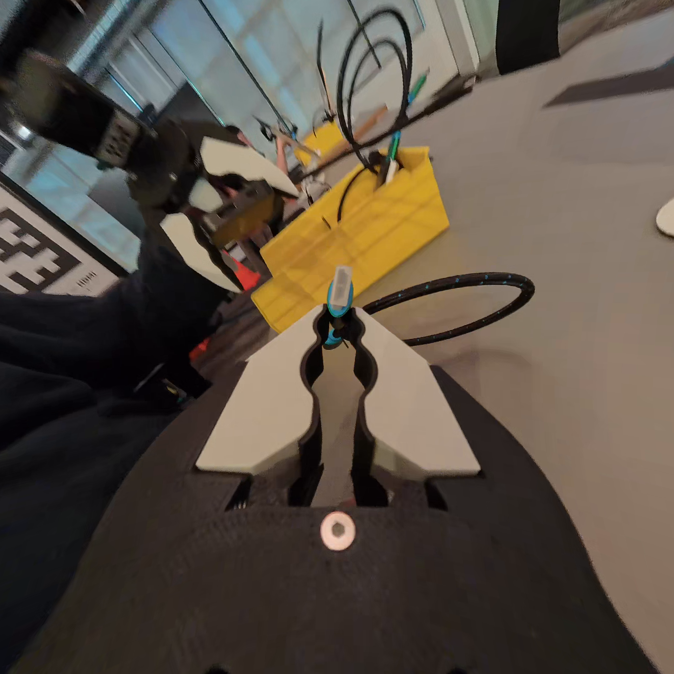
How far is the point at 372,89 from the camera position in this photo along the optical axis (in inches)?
160.72

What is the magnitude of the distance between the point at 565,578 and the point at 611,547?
0.129 meters

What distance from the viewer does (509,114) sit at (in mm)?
511

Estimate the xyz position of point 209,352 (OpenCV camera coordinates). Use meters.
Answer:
(-1.362, 0.163, 3.018)

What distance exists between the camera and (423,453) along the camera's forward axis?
6.7 centimetres

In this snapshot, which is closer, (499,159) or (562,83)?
(499,159)

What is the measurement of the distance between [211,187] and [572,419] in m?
0.331

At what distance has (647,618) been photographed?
0.111 m

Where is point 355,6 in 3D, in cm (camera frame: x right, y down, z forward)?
(24.4, -429.6, 367.6)

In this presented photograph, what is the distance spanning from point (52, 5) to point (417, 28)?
4211mm

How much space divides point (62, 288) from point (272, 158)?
4.681 meters

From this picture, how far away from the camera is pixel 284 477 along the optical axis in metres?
0.069

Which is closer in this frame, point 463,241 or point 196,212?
point 196,212

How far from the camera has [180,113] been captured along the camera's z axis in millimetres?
2897

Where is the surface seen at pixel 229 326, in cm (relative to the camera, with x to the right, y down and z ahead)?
(-121.4, -11.7, 320.1)

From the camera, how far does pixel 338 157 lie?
619 millimetres

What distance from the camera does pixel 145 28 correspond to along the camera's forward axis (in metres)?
3.501

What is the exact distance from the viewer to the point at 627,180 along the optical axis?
9.96 inches

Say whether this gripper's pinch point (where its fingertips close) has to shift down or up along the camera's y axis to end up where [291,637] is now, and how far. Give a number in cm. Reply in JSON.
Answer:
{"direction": "down", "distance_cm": 5.6}

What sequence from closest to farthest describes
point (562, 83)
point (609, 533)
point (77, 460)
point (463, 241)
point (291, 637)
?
point (291, 637) < point (609, 533) < point (77, 460) < point (463, 241) < point (562, 83)

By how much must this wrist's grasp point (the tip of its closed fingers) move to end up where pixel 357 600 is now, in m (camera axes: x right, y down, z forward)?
(0.003, 0.054, -0.111)

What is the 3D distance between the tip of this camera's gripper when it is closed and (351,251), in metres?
0.241

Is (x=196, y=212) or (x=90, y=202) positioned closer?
(x=196, y=212)

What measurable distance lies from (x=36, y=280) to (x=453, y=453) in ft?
2.863

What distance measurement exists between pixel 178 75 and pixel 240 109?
814 millimetres

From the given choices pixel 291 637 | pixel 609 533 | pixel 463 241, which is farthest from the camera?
pixel 463 241

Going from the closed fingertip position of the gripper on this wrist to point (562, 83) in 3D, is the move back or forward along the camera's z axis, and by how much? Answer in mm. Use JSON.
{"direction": "forward", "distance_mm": 305}
